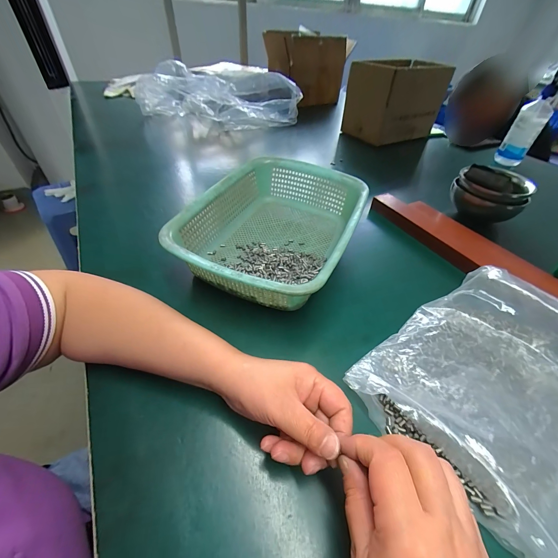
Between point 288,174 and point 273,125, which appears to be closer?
point 288,174

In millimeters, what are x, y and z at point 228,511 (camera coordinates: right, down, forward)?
(-38, 178, 203)

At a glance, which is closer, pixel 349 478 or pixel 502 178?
pixel 349 478

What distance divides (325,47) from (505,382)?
1.23m

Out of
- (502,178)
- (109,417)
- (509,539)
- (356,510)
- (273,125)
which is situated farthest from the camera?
(273,125)

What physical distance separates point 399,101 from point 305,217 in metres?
0.52

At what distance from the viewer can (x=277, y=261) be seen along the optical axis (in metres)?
0.41

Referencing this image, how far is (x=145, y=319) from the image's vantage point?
0.826ft

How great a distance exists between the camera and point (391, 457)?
15.6 centimetres

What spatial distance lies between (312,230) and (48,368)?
3.985 ft

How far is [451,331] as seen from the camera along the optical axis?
32.5 cm

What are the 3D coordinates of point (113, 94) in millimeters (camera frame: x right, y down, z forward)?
(-648, -722, 1084)

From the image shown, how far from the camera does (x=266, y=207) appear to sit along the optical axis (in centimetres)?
51.9

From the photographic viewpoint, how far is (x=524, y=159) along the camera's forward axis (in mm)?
771

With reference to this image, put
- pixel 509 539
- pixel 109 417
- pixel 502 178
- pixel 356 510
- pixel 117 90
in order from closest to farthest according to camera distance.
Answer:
pixel 356 510 < pixel 509 539 < pixel 109 417 < pixel 502 178 < pixel 117 90

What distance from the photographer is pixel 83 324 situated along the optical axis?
0.26 m

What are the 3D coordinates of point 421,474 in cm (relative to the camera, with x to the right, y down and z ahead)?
(8.0, 11.0, 14.7)

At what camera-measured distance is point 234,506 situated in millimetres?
206

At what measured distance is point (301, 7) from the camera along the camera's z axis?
6.553 ft

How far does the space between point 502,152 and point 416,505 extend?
984 millimetres

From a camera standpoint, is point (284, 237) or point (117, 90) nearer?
point (284, 237)

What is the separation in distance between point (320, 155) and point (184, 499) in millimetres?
861

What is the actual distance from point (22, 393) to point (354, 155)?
1431 millimetres
